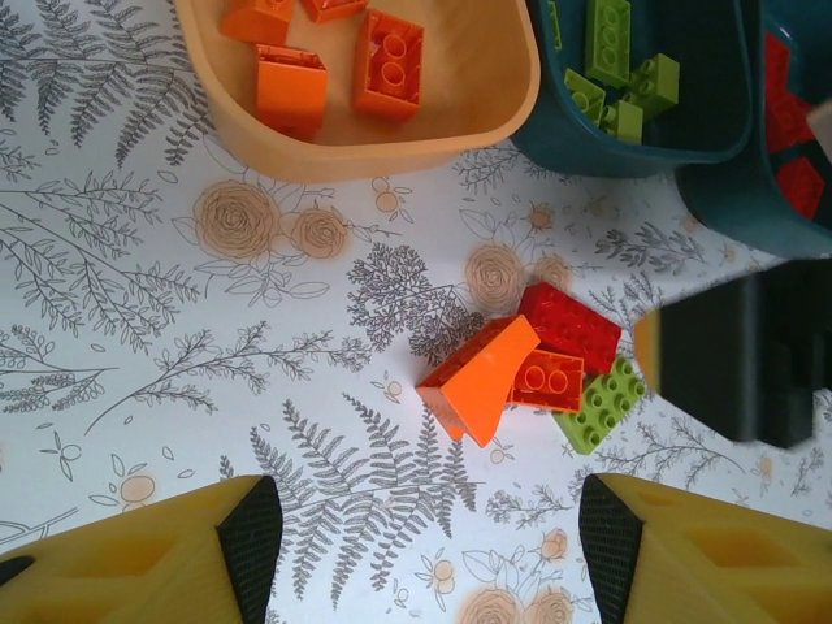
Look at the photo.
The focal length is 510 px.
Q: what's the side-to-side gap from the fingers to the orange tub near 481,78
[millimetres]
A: 32 millimetres right.
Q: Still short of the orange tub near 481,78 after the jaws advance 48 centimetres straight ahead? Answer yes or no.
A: No.
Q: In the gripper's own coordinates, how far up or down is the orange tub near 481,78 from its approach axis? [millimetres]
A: 67 millimetres up.
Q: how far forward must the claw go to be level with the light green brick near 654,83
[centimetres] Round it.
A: Around 30 centimetres.
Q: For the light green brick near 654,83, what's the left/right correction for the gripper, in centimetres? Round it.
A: 15 centimetres right.
